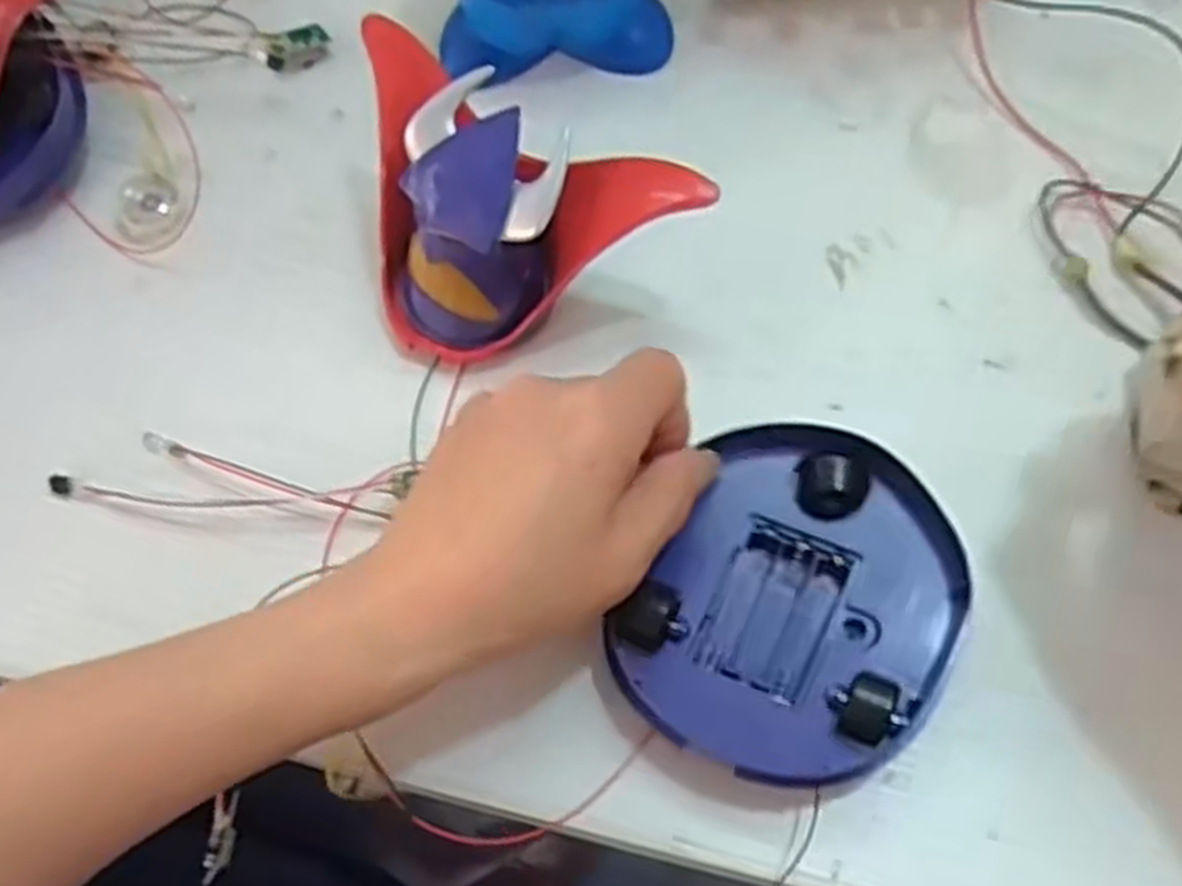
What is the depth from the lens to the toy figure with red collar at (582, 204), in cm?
35.7
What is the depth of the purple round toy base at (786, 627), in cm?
31.9
